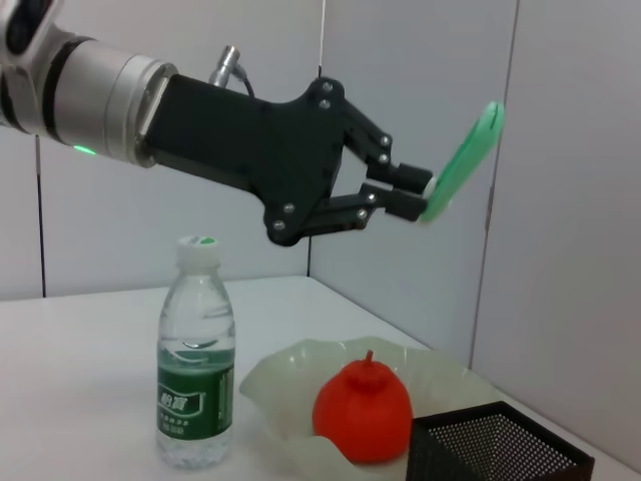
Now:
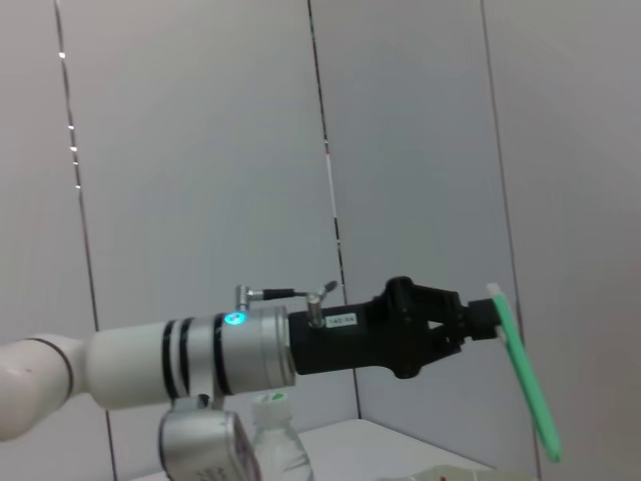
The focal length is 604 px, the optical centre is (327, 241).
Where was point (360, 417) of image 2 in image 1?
[307, 275]
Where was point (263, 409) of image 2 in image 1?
[190, 252]
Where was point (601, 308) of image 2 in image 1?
[579, 208]
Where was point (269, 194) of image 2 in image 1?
[248, 19]
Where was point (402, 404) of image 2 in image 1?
[350, 270]
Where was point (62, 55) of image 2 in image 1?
out of view
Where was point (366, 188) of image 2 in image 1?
[357, 32]
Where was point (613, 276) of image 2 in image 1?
[602, 175]
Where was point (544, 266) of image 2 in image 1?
[530, 152]
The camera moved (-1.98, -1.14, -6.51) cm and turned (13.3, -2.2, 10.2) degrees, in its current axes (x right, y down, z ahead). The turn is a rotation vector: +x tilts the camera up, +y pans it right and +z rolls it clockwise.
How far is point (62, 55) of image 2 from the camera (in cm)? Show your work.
Same point in image 1: out of view, so can't triangulate
Estimated depth ~ 87.9 cm
